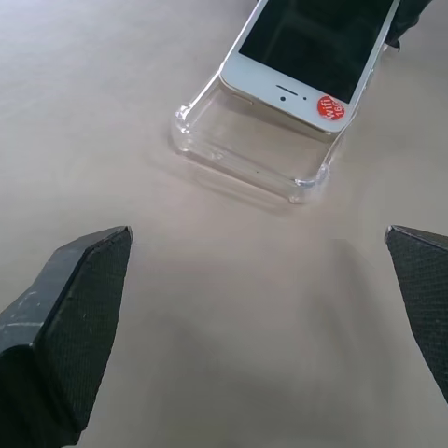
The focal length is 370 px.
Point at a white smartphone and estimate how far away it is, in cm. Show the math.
Pixel: (302, 56)
Endpoints: (249, 17), (372, 70)
Span in pixels = sqrt((372 - 249)**2 + (70 - 17)**2) = 134 px
Actual span ~ 5.6 cm
Distance from the camera = focal length * actual span / span in pixels = 370 * 5.6 / 134 = 15.5 cm
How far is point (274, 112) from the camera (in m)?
0.16
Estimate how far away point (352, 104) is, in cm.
14.7
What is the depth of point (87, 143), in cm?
13.6
